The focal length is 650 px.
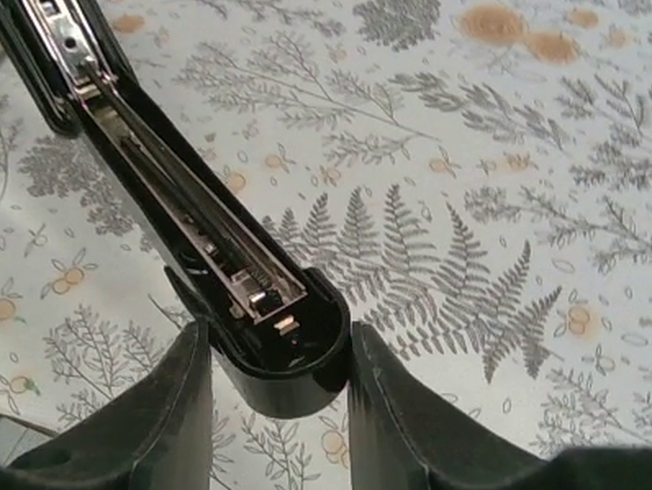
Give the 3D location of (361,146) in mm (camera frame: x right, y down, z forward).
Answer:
(19, -54, 356)

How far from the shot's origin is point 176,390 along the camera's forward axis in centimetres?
9.4

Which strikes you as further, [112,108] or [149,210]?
[112,108]

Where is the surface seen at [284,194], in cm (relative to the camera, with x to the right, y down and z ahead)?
(-2.2, -2.6, 33.8)

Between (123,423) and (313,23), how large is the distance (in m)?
0.379

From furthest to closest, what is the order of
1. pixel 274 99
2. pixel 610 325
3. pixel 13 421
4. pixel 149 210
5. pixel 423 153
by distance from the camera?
pixel 274 99, pixel 423 153, pixel 610 325, pixel 13 421, pixel 149 210

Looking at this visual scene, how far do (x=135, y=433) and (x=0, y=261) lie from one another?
277 millimetres

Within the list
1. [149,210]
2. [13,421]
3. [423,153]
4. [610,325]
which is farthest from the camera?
[423,153]

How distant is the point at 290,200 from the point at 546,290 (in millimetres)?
132

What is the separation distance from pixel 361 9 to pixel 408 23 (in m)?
0.034

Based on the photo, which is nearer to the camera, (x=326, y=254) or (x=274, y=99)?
(x=326, y=254)

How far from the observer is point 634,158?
13.72 inches

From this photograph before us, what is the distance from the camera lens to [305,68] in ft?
1.299

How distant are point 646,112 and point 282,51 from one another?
0.215 meters

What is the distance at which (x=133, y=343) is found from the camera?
0.288m

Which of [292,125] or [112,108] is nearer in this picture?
[112,108]

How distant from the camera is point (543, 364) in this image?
28.0 cm

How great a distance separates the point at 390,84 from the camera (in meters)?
0.385

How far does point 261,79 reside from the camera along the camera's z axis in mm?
391

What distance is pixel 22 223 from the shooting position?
0.329 meters

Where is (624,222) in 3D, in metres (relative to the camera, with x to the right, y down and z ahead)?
(0.147, -0.011, 0.324)

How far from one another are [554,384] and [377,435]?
214mm

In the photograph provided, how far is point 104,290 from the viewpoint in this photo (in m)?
0.304
